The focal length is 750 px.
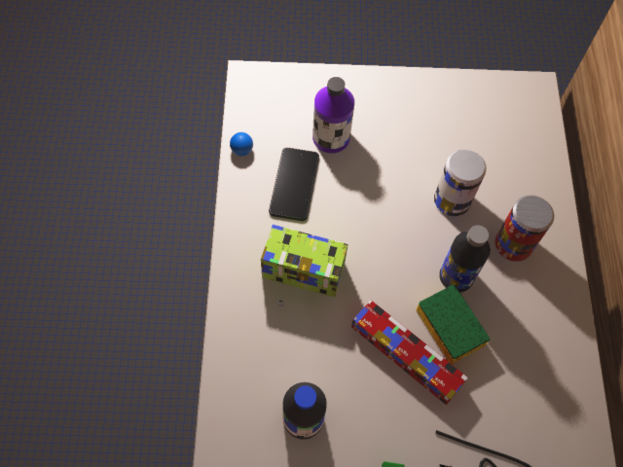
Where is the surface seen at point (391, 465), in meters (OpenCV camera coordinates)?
(0.118, 0.340, 1.097)

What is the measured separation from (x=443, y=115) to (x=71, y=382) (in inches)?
44.19

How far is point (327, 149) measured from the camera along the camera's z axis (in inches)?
53.45

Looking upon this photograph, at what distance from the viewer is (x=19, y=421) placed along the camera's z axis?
1.81m

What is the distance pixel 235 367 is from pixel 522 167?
2.068ft

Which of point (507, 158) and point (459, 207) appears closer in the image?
point (459, 207)

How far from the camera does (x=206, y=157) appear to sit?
2157mm

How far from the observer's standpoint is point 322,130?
1312mm

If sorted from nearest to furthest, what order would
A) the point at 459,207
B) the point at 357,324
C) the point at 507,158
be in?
the point at 357,324 < the point at 459,207 < the point at 507,158

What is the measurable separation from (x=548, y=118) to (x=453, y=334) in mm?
496

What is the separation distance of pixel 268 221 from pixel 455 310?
0.35 meters

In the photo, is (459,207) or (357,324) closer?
(357,324)

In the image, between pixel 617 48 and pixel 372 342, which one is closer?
pixel 372 342

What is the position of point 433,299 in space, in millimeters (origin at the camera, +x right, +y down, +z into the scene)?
(197, 106, 1210)

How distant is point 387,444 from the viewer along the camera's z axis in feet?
3.74

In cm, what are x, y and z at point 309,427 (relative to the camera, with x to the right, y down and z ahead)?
(-0.3, 27.6, 106.6)

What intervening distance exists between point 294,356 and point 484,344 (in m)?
0.30

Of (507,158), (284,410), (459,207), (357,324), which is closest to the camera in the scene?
(284,410)

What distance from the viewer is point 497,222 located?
51.78 inches

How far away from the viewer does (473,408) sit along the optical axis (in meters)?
1.17

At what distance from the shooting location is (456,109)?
1.42 m

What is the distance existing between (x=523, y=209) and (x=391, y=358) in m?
0.32

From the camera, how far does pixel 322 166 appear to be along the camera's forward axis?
135.4 centimetres
